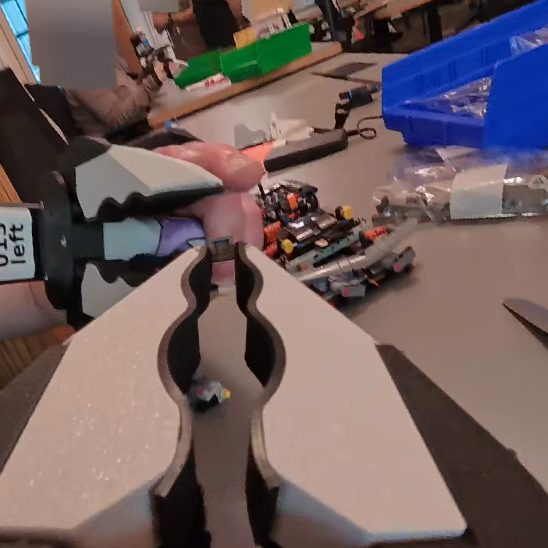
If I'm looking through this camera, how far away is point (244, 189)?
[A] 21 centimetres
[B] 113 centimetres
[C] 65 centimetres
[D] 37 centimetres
A
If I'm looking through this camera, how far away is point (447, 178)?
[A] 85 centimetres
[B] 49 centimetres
B
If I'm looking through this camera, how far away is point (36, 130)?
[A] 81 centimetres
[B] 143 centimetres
B
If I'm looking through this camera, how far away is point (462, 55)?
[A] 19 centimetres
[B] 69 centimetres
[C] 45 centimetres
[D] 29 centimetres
B
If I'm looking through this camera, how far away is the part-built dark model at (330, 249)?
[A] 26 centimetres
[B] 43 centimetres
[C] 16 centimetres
B
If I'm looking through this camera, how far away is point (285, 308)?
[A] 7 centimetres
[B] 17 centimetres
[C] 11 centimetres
C
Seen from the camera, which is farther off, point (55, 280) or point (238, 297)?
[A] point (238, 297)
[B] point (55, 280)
B
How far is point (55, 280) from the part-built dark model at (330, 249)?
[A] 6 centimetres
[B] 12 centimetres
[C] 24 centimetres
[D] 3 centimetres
C
